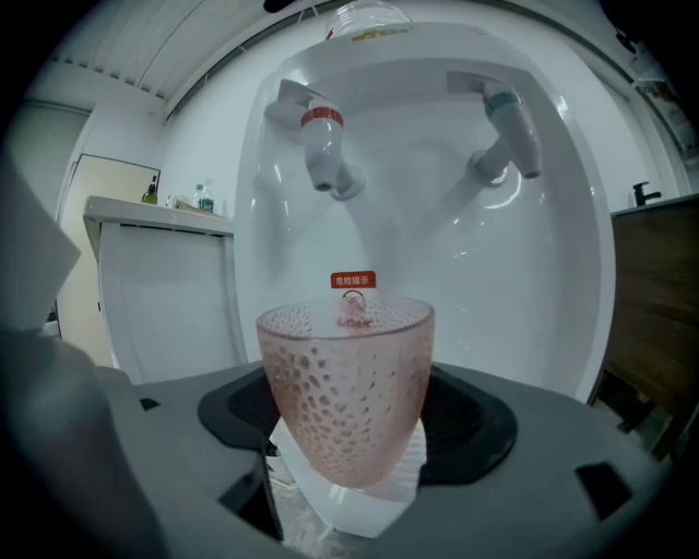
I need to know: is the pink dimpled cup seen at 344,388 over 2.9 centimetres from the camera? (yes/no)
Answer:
Yes
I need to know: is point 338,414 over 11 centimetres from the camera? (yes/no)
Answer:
No
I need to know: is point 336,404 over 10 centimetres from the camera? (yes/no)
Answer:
No
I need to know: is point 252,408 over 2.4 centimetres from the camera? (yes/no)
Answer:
Yes
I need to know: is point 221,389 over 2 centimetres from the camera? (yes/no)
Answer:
Yes
